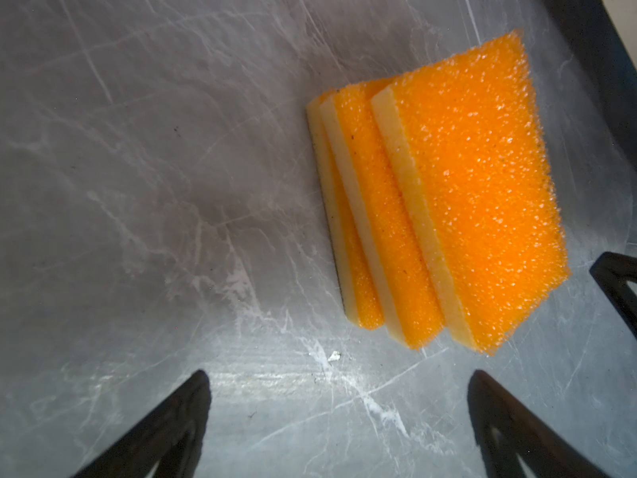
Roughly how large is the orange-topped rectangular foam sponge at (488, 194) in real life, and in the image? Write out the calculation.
Real size: about 11.3 cm
Endpoints: (442, 61), (530, 313)
Size in the image = sqrt((530 - 442)^2 + (313 - 61)^2) = 267 px
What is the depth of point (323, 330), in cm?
15.6
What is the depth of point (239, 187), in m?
0.133
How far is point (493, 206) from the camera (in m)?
0.114
